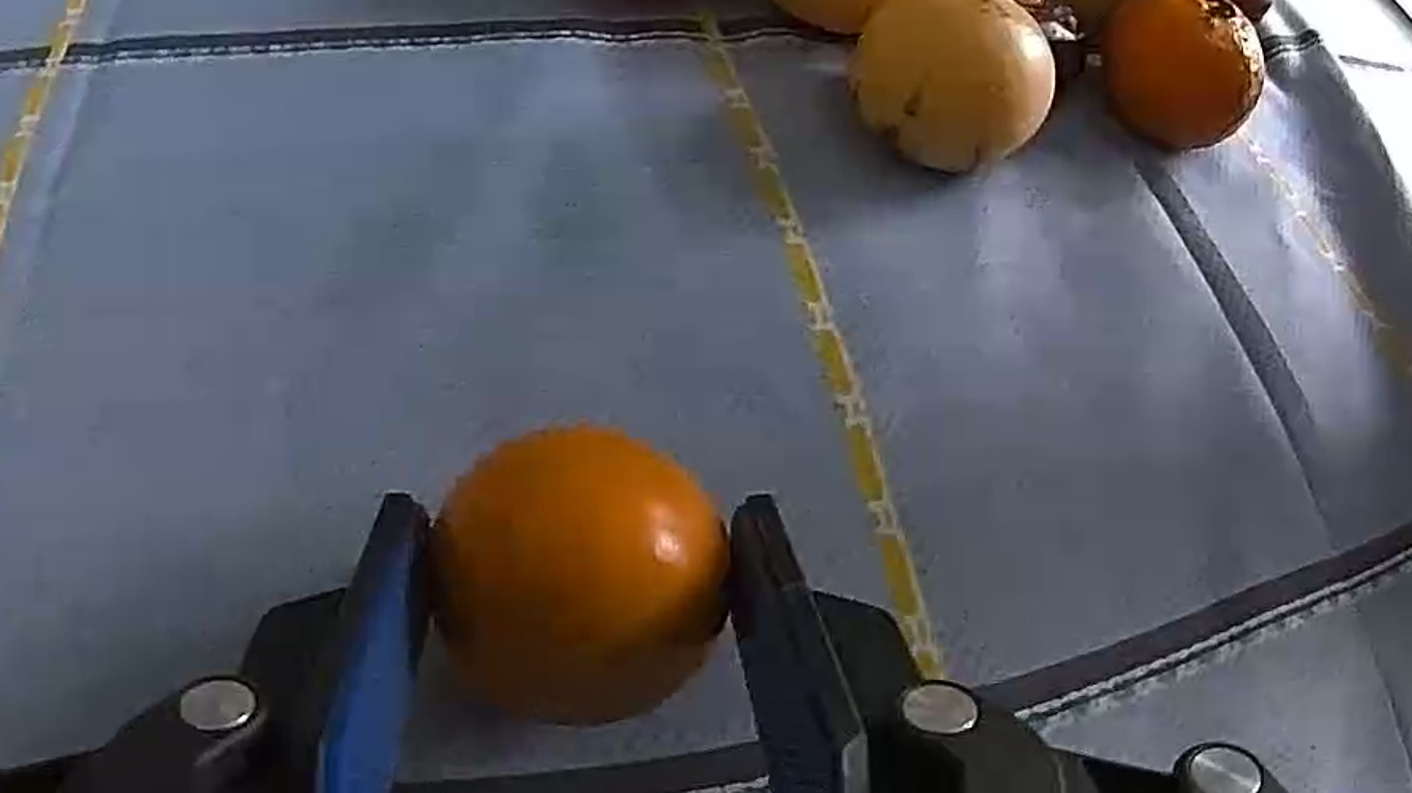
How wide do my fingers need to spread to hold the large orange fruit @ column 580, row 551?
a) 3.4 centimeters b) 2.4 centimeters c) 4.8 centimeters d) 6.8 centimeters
a

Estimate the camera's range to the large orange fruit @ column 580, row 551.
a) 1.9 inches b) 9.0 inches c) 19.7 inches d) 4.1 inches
d

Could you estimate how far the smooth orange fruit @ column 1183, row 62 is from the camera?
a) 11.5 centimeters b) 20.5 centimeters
b

